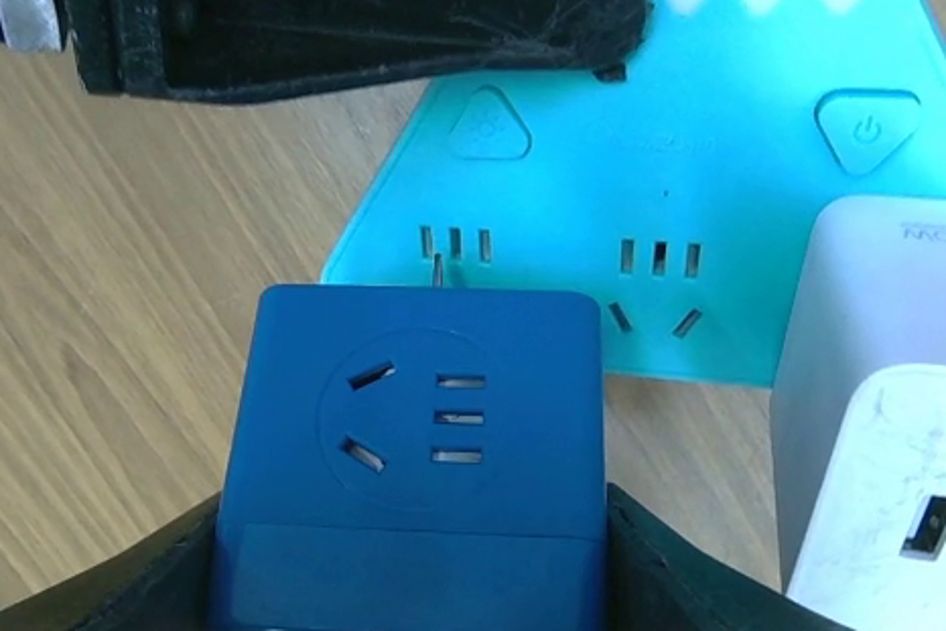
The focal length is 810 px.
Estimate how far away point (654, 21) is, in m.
0.133
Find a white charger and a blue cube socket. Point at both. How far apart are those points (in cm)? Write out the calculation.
White charger: at (932, 396), depth: about 10.0 cm
Blue cube socket: at (413, 522), depth: about 12.3 cm
Difference across the image: about 6.9 cm
Depth difference = 12.3 - 10.0 = 2.3 cm
Total distance = sqrt(difference across the image^2 + depth difference^2) = sqrt(6.9^2 + 2.3^2) = 7.3 cm
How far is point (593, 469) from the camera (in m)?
0.126
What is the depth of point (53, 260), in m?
0.243
